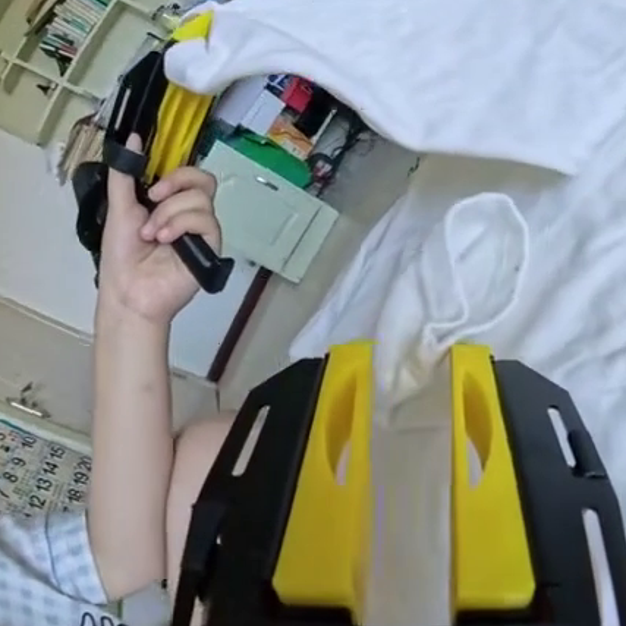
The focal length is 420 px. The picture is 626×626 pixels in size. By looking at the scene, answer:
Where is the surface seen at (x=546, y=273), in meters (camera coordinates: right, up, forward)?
(0.151, 0.029, 0.245)

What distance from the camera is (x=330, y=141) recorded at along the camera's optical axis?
2883 mm

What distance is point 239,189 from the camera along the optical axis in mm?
2407

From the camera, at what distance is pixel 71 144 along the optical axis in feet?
7.066

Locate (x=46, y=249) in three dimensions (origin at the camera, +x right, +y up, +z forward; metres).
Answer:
(-1.895, 0.472, 2.714)

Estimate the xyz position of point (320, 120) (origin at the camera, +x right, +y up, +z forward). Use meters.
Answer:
(0.004, 1.319, 2.775)

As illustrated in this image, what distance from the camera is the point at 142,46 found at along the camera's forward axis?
7.895ft

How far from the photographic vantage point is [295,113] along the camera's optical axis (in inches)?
104.84

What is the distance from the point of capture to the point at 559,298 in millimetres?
229

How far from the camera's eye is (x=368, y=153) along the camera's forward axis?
101.95 inches

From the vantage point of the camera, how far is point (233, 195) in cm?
240.4

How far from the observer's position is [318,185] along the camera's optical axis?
2.955 m

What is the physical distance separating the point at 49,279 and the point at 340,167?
7.273 ft
